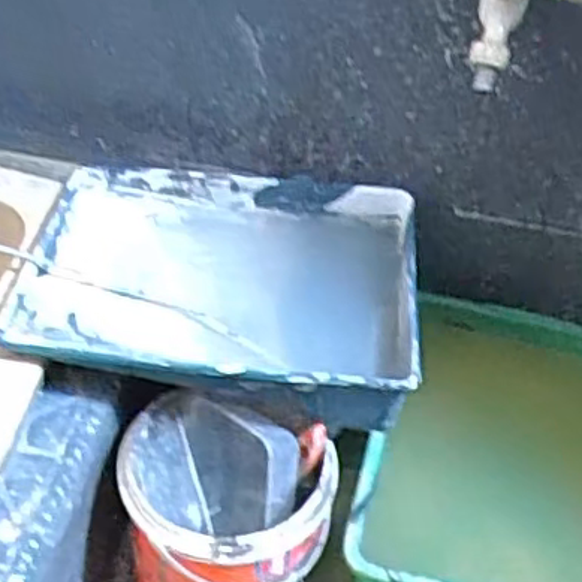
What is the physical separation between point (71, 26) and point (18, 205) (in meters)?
0.205

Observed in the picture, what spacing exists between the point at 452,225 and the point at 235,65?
0.305 meters

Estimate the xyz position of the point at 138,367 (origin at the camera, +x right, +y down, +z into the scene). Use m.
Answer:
(-0.129, 0.064, 0.722)

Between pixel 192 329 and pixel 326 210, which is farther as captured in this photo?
pixel 326 210

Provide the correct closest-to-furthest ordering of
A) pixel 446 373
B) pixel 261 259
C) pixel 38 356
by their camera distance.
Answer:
1. pixel 38 356
2. pixel 261 259
3. pixel 446 373

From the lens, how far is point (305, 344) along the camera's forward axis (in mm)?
783

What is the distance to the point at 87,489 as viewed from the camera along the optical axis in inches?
29.35

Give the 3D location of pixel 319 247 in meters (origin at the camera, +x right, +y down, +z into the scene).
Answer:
(0.031, -0.047, 0.913)

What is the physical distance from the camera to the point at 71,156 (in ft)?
3.382

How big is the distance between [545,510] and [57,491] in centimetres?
51.8

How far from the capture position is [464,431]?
3.147 feet

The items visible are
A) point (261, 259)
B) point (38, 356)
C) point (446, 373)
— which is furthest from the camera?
point (446, 373)

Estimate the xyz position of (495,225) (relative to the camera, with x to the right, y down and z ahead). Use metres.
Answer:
(0.236, -0.076, 0.977)

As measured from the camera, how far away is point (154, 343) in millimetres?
774

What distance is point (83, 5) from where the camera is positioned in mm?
909

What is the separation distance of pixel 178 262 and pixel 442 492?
1.249 feet

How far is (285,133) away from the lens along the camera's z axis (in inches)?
37.89

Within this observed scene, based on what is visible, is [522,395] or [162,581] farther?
[522,395]

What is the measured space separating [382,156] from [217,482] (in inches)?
15.63

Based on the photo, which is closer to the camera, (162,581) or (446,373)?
(162,581)

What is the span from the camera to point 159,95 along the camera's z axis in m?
0.964

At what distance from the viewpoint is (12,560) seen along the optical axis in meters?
0.653

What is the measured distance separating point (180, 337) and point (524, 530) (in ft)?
1.410
